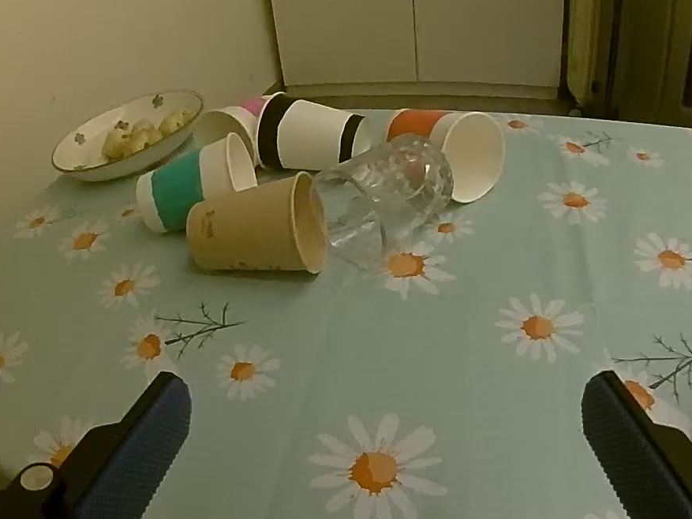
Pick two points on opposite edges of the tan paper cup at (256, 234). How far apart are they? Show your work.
Physical size ≈ 5.5 cm
Opposite edges: (248, 189), (263, 269)
Size in the image = √((263 - 248)² + (269 - 189)²) = 81 px
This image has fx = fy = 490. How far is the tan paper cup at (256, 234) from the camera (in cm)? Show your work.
Depth = focal length · physical size / size in the image = 490 · 5.5 / 81 = 33.3 cm
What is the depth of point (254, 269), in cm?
33.1
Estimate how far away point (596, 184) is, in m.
0.406
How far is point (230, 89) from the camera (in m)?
1.445
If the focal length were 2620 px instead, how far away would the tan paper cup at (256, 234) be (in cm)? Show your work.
Depth = focal length · physical size / size in the image = 2620 · 5.5 / 81 = 177.9 cm
